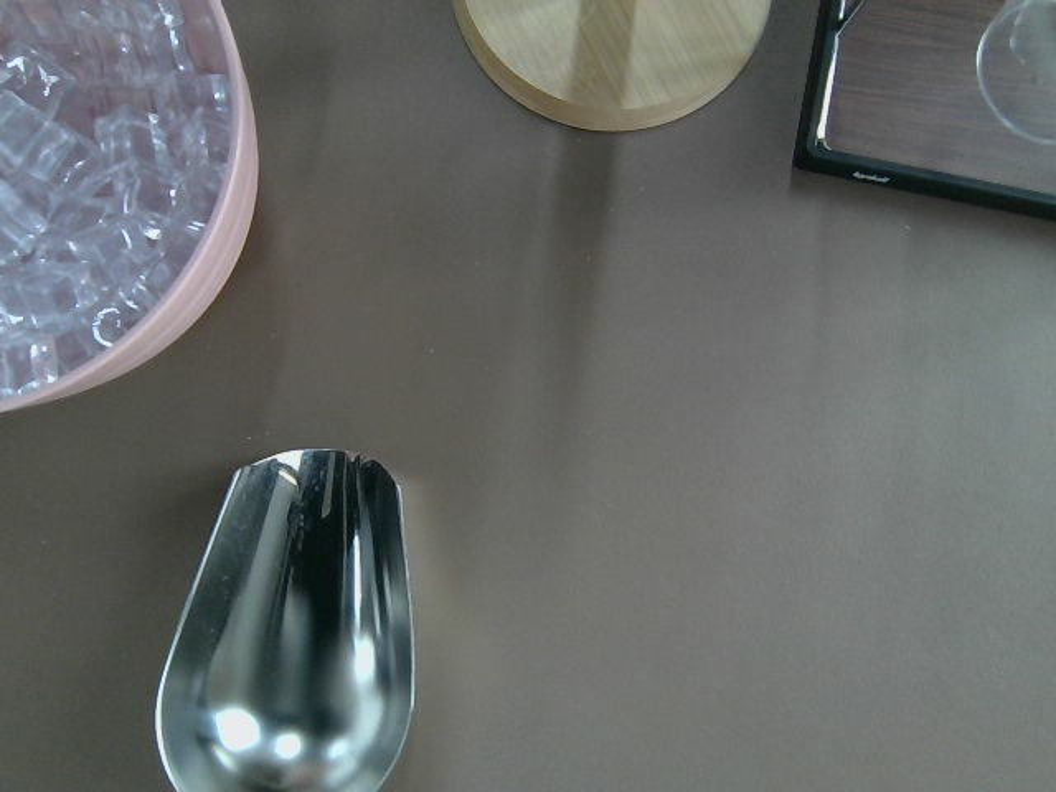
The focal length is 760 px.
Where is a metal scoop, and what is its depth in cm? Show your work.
Pixel: (287, 692)
Edges: (180, 621), (410, 621)
Apparent span = 410 − 180 = 230 px
Actual span ≈ 8.9 cm
Distance from the camera = focal length × actual span ÷ apparent span = 760 × 8.9 ÷ 230 = 29.4 cm
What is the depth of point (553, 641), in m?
0.330
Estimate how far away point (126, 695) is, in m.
0.325
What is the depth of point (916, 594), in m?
0.335
